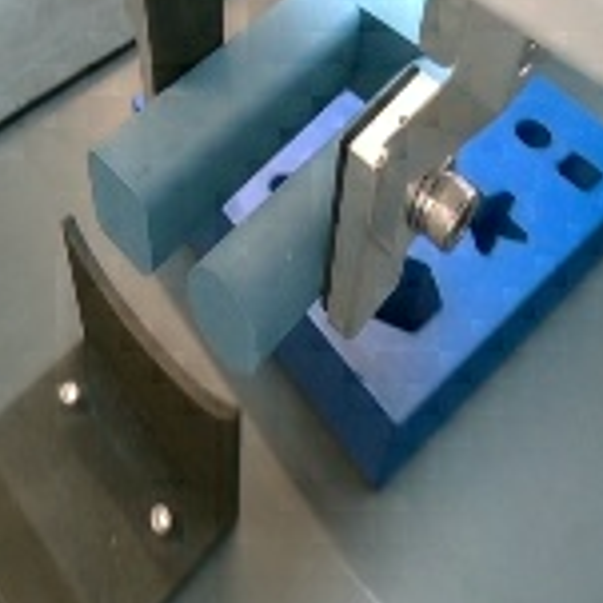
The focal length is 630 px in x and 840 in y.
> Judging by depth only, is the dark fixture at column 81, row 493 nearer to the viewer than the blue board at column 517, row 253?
Yes.
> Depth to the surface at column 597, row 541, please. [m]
Estimated at 0.323 metres.
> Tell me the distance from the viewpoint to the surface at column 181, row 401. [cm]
Roughly 27.7 centimetres from the viewpoint.
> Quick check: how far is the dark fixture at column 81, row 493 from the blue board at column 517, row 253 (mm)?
Around 246 millimetres, point to point.
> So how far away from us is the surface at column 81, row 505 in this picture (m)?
The surface at column 81, row 505 sits about 0.295 metres away.
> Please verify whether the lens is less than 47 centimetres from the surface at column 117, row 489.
Yes.
